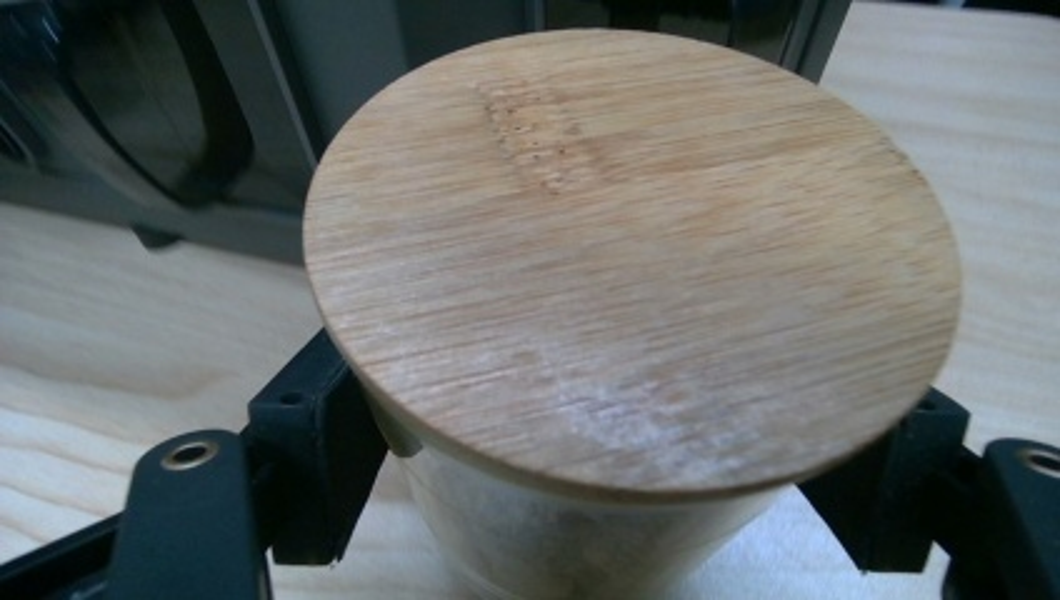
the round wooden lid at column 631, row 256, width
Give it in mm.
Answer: 71 mm.
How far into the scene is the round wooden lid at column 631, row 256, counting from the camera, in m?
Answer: 0.059 m.
